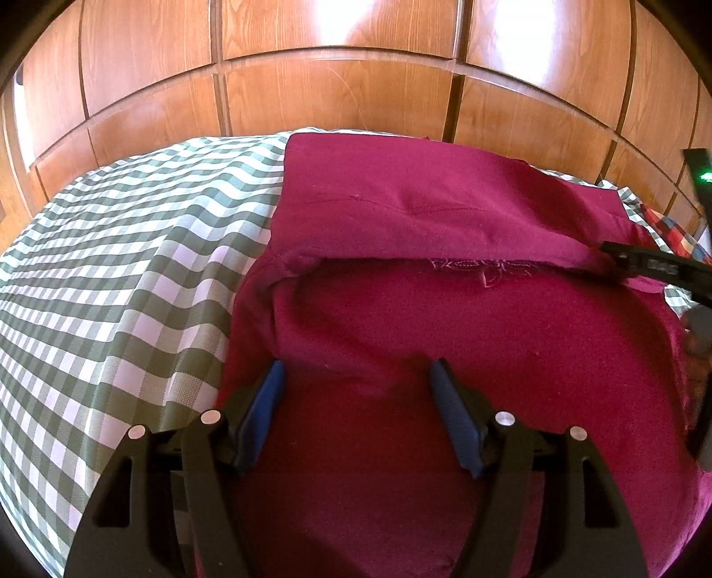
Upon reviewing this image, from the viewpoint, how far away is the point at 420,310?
0.121 m

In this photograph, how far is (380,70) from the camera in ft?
1.010

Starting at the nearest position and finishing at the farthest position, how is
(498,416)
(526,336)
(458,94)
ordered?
1. (498,416)
2. (526,336)
3. (458,94)

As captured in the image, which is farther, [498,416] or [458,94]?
[458,94]

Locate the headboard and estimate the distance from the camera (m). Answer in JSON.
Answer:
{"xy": [337, 93], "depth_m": 0.340}

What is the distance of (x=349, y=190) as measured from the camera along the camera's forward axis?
0.152 meters

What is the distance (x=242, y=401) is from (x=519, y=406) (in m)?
0.104

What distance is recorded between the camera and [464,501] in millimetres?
68

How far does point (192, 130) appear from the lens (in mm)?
365

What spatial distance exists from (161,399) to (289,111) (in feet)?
1.449

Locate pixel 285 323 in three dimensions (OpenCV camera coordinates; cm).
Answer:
(-2.9, 1.1, 11.2)

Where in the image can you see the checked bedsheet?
(111, 275)

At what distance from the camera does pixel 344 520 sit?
0.219 feet

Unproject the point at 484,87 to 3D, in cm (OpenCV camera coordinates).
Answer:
(21.1, -34.3, 30.7)

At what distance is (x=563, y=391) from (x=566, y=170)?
540 millimetres

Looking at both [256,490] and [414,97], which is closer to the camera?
[256,490]

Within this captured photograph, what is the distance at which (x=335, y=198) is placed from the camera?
0.479ft

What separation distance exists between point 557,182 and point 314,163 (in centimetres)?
19.6

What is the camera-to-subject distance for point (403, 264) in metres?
0.136
